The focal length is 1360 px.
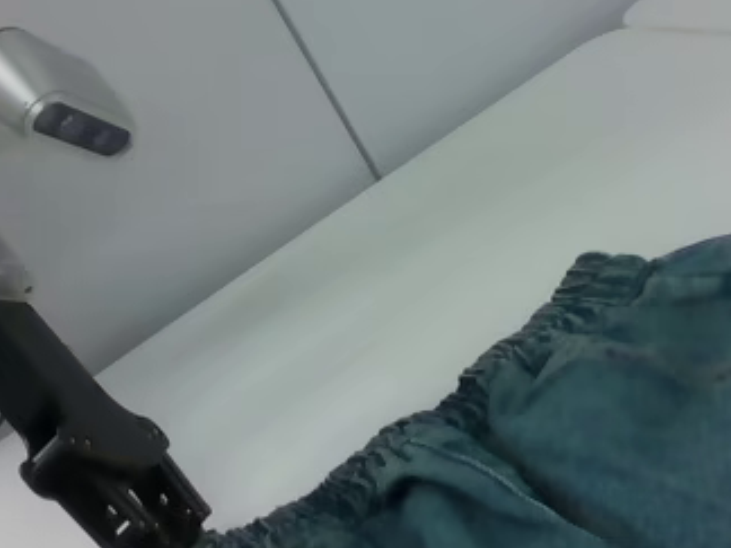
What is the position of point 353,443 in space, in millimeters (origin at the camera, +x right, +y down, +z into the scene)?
(-6, 80, 649)

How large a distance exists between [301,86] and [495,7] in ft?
0.49

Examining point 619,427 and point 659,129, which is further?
point 659,129

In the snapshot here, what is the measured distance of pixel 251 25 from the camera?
89.0 cm

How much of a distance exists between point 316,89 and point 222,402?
253 millimetres

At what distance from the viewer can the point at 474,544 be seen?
527 millimetres

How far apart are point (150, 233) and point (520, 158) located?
0.25m

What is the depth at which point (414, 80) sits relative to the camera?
94.7 centimetres

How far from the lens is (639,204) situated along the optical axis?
2.320ft

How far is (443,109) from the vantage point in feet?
3.16

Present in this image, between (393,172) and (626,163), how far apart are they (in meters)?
0.24

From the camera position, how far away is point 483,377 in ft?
2.03

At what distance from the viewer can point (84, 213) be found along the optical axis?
0.89 meters

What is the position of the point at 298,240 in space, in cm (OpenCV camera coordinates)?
(-4.6, -2.3, 94.1)

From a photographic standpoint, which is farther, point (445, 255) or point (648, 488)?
point (445, 255)

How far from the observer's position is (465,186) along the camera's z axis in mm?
860

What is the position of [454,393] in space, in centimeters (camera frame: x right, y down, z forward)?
(4.0, 5.4, 62.2)

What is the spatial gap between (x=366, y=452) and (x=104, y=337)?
0.36m

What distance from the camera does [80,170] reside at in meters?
0.88

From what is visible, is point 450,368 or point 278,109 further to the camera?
point 278,109

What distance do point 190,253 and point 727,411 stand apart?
488mm
